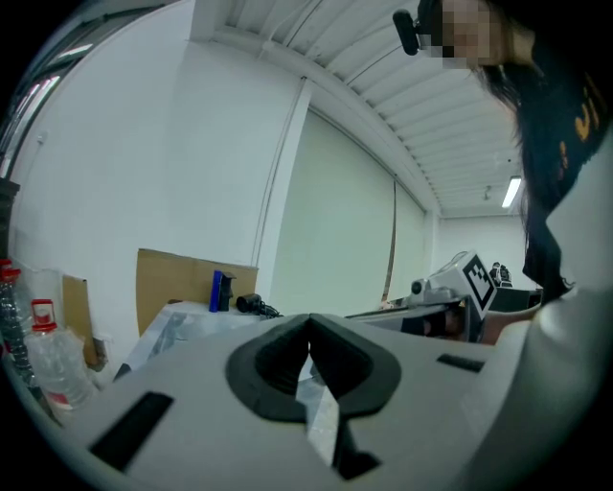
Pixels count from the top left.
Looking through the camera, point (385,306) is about 1.784 m away.
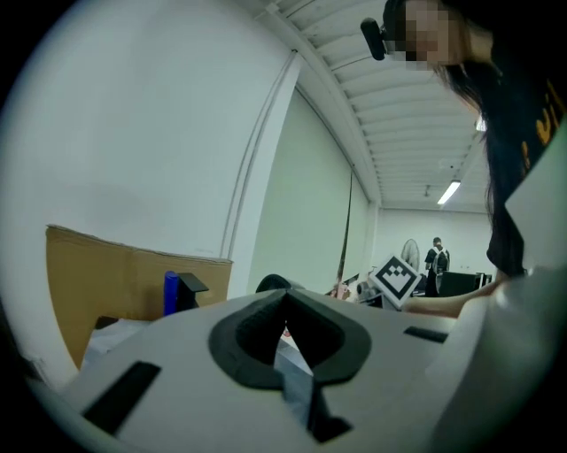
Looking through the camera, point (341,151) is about 1.703 m away.
